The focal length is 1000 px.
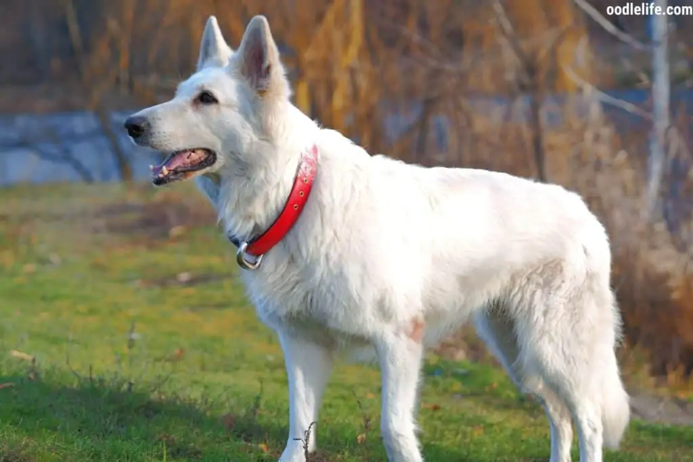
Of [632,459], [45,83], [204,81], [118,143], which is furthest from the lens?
[45,83]

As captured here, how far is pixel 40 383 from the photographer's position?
5.76 meters

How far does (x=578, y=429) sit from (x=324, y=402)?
1954mm

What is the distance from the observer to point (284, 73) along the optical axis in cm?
438

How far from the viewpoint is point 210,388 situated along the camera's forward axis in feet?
21.4

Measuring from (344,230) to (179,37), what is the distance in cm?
1079

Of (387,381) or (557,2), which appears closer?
(387,381)

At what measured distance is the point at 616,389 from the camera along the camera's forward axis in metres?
5.06

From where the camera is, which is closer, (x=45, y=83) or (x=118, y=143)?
(x=118, y=143)

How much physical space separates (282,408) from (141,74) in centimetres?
1114

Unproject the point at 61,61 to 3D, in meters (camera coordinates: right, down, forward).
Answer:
(-5.87, -3.51, 20.62)

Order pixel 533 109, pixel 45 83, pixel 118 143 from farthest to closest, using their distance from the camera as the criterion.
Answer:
pixel 45 83, pixel 118 143, pixel 533 109

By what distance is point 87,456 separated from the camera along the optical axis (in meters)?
4.41

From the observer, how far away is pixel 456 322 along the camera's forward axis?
193 inches

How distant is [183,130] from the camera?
4246mm

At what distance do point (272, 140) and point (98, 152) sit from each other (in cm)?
1599

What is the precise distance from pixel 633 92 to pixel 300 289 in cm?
943

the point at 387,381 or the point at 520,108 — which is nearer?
the point at 387,381

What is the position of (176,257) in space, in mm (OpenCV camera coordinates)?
(-1973, 307, 11633)

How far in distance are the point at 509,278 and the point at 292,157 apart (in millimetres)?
1261

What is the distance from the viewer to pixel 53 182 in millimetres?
17016

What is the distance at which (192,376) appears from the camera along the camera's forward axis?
697 cm

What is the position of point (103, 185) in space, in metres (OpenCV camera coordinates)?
(-3.91, -0.73, 16.11)
